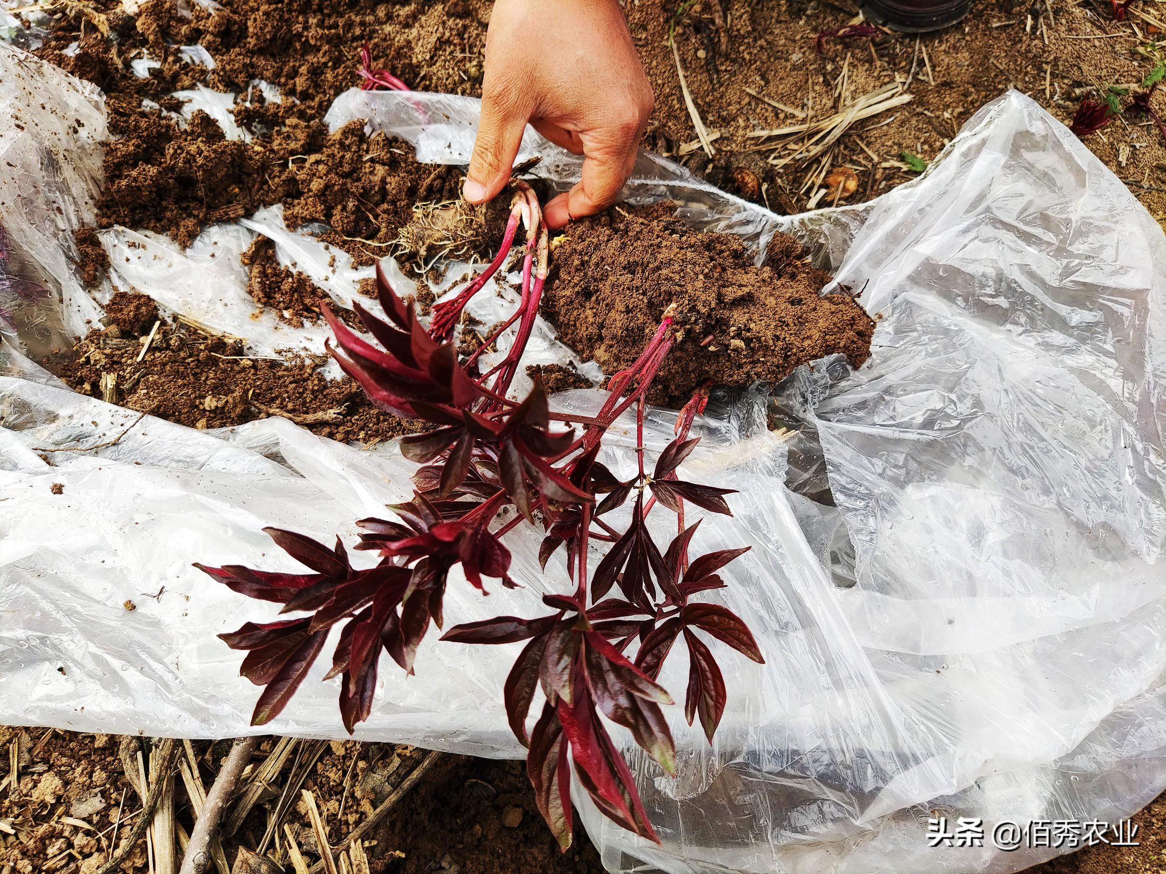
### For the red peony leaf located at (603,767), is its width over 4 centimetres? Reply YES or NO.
NO

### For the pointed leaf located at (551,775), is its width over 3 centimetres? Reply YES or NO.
NO

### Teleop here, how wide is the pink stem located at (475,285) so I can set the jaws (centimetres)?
0.7 centimetres

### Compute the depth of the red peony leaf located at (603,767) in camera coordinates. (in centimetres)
40.0 centimetres

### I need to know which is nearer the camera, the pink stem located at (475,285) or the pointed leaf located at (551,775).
the pointed leaf

